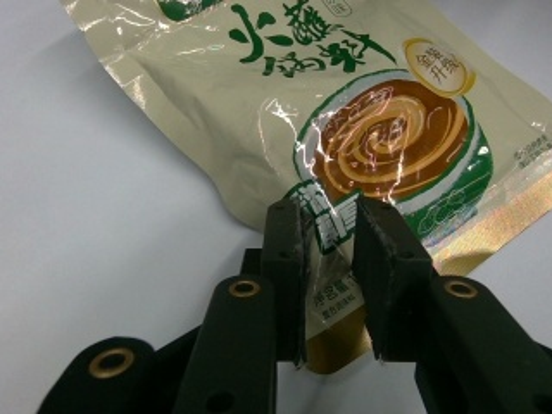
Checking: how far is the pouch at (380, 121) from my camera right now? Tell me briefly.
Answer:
About 10.4 cm.
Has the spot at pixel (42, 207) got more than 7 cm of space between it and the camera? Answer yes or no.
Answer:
Yes.
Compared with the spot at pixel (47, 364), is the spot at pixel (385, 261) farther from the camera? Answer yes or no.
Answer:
No.
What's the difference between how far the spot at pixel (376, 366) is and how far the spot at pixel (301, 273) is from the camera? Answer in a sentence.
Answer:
The spot at pixel (376, 366) sits 2.2 cm further back.
